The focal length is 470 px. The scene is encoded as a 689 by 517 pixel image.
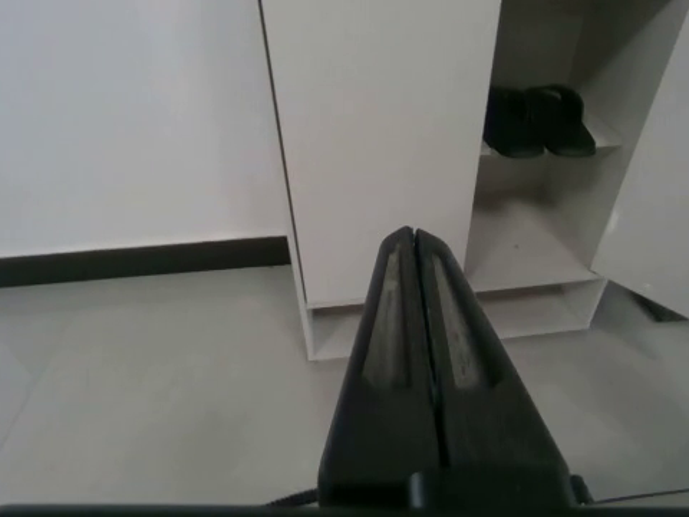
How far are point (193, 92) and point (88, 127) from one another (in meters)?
0.179

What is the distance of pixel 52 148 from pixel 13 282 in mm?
312

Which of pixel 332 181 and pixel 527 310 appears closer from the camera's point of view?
pixel 332 181

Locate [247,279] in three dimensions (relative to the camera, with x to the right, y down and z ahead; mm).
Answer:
(-189, 42, 940)

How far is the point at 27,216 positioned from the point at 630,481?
3.443ft

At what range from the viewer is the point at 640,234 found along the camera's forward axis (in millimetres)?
631

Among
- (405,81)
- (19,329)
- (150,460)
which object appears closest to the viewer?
(405,81)

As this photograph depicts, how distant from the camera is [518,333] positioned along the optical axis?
773 millimetres

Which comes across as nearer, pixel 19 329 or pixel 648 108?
pixel 648 108

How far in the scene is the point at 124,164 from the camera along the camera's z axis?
81.2cm

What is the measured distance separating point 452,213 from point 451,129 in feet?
0.392

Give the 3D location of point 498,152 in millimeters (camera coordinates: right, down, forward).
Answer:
(205, -139, 607)

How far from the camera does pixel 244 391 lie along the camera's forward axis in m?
0.740

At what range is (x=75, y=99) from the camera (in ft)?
2.425

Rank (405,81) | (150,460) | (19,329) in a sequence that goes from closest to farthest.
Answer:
(405,81) → (150,460) → (19,329)

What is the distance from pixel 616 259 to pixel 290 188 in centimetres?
49.2

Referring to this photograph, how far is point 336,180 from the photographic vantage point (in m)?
0.577

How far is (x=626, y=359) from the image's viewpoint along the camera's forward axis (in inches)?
29.50

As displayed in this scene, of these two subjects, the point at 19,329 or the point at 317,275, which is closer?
the point at 317,275

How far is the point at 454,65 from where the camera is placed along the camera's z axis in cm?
49.8

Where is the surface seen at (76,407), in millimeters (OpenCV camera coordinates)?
(-405, 226, 731)

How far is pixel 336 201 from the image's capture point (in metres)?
0.596

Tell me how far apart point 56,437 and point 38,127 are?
472mm
